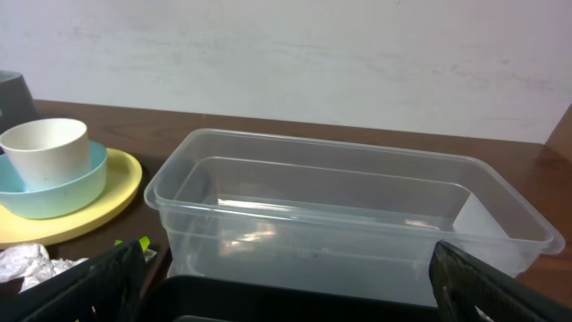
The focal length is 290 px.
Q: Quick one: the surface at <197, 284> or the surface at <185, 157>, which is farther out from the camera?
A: The surface at <185, 157> lies farther out.
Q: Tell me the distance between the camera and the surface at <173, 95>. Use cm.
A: Estimated at 60.6 cm.
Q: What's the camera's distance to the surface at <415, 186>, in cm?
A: The camera is 33.3 cm from the surface at <415, 186>.
